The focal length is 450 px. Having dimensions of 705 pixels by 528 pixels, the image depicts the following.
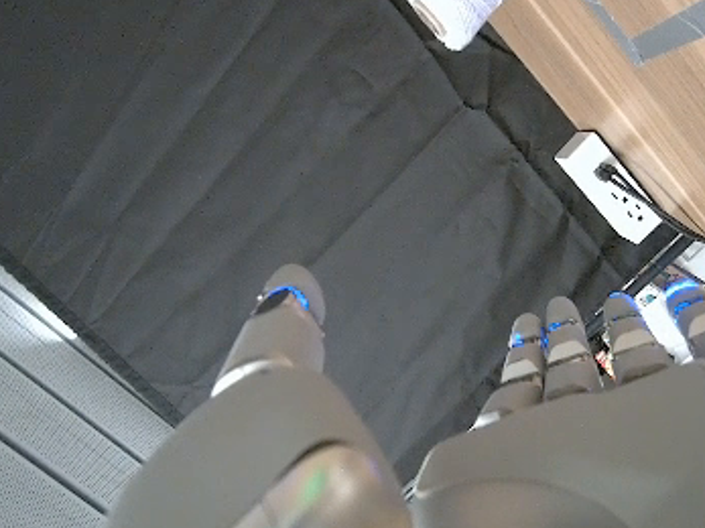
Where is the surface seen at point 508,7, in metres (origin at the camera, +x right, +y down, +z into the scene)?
(0.165, -0.246, 0.453)

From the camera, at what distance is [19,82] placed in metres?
0.86

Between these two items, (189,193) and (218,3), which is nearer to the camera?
(218,3)

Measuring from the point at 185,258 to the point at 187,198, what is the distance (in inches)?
3.84

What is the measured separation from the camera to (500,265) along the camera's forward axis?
693 millimetres

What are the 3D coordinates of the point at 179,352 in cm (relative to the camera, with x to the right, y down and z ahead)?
(-29.8, 14.9, 89.2)

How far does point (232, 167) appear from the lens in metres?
0.80

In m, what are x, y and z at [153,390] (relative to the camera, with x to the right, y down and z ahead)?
(-0.350, 0.217, 0.915)

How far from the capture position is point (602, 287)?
66.3cm

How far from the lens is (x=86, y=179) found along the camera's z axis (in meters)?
0.87

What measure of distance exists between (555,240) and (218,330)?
1.972 ft

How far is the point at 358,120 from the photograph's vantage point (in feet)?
2.35

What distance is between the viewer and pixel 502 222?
680 millimetres

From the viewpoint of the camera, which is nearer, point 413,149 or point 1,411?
point 413,149

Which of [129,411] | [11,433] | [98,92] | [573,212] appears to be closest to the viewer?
[573,212]

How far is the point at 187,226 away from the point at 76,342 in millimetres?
1290

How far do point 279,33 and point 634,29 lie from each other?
0.56m

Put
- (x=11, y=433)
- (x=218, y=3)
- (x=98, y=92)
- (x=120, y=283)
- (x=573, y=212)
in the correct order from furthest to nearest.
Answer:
(x=11, y=433) > (x=120, y=283) > (x=98, y=92) > (x=218, y=3) > (x=573, y=212)

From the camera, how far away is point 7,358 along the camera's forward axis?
66.01 inches

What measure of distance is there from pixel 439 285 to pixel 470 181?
0.16 meters

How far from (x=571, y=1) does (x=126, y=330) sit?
0.87 metres

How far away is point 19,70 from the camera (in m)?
0.85

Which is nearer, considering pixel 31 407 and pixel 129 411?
pixel 31 407
